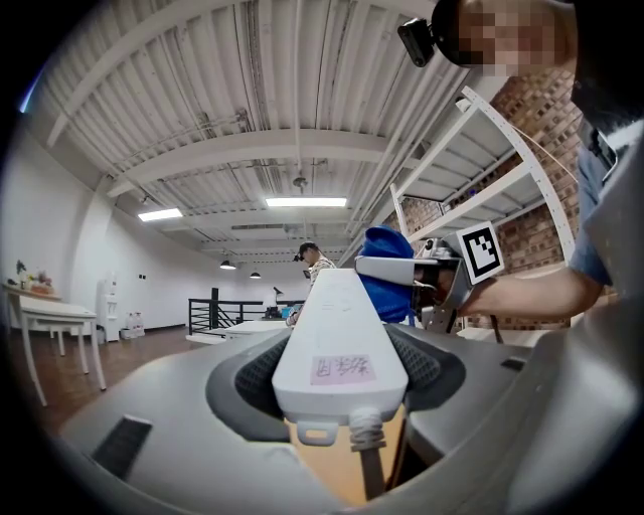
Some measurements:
sensor-to-pale pink sticker @ 339,368 distance	0.06 meters
the spot at pixel 335,233 depth	3.98 meters
nearer the camera, the spot at pixel 205,221 or the spot at pixel 257,259	the spot at pixel 205,221
the spot at pixel 194,200 observed depth	2.28 meters
the spot at pixel 232,205 rearward offset from the spot at pixel 374,333	2.57 meters
depth of the spot at pixel 410,137	1.31 meters
measured distance the pale pink sticker @ 339,368 to the spot at pixel 257,259	4.57 meters
